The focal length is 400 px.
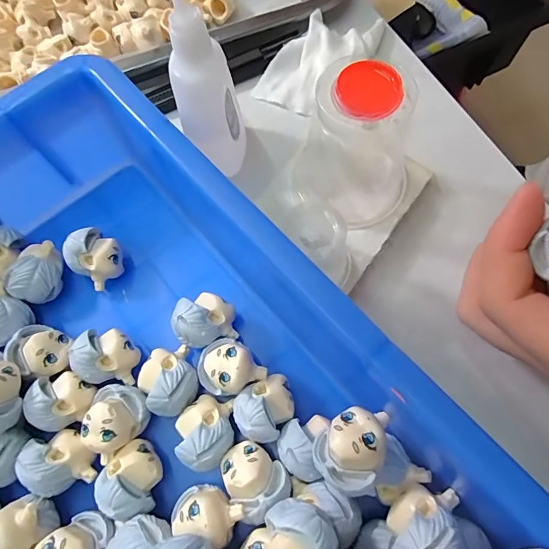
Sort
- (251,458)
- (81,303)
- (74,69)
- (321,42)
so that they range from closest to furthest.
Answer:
(251,458)
(74,69)
(81,303)
(321,42)

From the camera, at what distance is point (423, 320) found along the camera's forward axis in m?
0.19

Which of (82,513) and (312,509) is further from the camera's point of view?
(82,513)

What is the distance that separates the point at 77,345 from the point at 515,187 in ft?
0.77

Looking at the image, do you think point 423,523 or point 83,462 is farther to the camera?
point 83,462

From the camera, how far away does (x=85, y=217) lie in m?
0.22

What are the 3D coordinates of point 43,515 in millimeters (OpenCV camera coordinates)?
(-89, 93, 153)

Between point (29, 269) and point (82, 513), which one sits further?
point (29, 269)

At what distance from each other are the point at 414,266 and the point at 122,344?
14.5cm

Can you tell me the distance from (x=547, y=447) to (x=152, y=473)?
0.16 meters

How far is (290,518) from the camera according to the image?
12.7cm

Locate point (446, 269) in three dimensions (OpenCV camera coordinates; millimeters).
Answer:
(87, -2, 202)

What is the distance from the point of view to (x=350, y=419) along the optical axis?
0.14 metres

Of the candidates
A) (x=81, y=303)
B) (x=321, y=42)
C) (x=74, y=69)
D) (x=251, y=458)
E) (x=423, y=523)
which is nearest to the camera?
(x=423, y=523)

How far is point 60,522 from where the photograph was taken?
0.16 m

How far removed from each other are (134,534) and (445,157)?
0.745ft

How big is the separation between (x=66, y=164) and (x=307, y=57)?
15.7 cm

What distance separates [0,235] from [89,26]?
6.12 inches

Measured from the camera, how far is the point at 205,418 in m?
0.16

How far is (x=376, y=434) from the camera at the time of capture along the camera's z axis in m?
0.13

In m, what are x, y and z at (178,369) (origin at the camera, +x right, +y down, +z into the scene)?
(-0.040, 0.039, 0.164)

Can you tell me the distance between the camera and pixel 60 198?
0.22m

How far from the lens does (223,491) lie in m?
0.16
